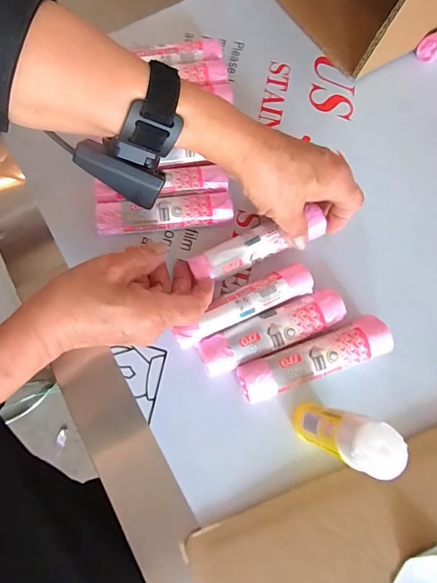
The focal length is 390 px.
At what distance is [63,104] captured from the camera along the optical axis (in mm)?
202

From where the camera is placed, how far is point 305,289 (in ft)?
1.111

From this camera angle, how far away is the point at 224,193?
34.7cm

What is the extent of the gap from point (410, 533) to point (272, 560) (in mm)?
99

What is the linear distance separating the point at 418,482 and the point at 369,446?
0.131m

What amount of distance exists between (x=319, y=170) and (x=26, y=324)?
0.222 metres

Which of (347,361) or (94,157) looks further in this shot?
(347,361)

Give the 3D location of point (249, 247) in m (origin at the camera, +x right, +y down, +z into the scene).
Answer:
(0.021, -0.044, 0.333)

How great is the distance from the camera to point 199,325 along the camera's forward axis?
1.030ft

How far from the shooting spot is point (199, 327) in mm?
314

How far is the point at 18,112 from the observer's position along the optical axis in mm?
205

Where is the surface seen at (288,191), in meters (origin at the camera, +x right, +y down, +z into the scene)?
(0.044, -0.076, 0.274)

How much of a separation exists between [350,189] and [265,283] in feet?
0.317

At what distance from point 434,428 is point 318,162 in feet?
0.748

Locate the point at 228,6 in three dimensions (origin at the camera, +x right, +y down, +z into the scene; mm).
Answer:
(9, -342, 411)

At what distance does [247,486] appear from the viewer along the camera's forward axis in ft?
1.072

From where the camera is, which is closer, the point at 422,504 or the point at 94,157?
the point at 94,157

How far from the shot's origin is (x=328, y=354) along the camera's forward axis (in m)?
0.329

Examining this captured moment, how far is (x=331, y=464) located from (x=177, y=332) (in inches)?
5.98

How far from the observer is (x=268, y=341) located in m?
0.327
